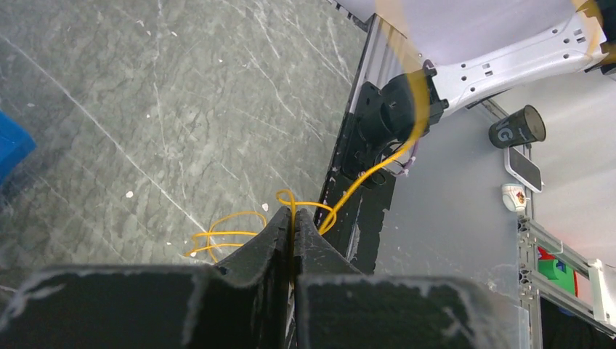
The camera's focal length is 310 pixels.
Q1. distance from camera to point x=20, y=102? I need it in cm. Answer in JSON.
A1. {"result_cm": 31.6}

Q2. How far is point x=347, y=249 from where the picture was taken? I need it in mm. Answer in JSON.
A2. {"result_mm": 462}

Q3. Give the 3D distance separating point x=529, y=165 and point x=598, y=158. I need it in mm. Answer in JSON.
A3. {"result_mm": 505}

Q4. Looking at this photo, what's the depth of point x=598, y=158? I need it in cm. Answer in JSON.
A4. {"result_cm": 106.2}

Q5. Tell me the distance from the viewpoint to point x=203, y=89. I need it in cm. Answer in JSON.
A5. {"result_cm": 42.0}

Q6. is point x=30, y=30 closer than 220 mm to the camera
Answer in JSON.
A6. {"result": false}

